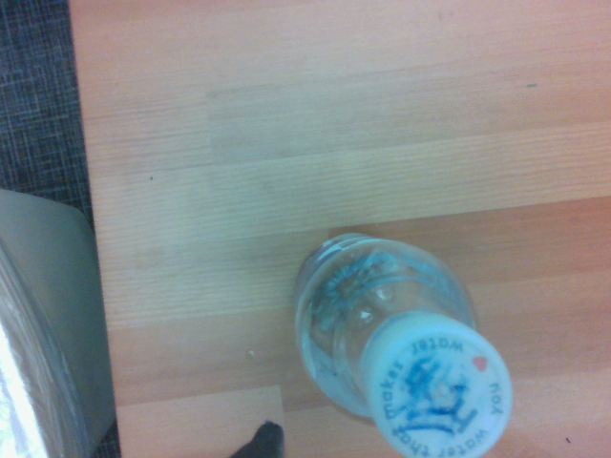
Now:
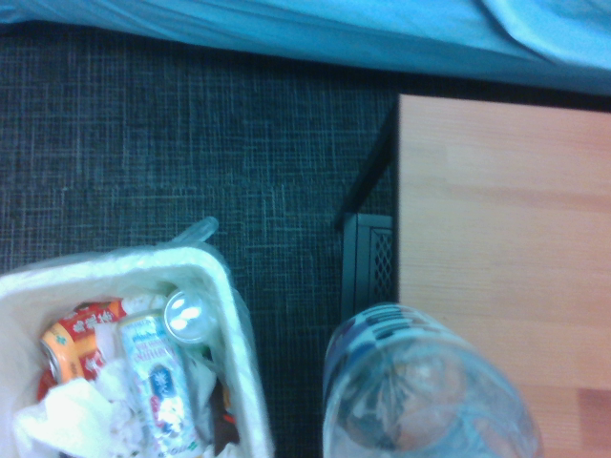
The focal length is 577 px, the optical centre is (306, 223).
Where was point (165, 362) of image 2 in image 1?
out of view
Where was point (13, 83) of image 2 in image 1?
out of view
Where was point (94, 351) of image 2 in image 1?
out of view
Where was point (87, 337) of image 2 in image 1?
out of view
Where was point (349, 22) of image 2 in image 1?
out of view
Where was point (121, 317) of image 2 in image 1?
out of view
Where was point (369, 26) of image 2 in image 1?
out of view
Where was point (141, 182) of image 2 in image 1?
out of view
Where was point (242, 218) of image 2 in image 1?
hidden
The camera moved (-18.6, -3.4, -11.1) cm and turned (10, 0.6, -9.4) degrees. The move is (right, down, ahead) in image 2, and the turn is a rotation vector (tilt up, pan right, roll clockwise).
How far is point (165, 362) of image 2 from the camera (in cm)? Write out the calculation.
Same point in image 1: out of view, so can't triangulate
Depth by eye ≈ 59.1 cm
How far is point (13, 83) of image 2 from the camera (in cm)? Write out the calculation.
Same point in image 1: out of view, so can't triangulate
Depth by eye ≈ 100.4 cm
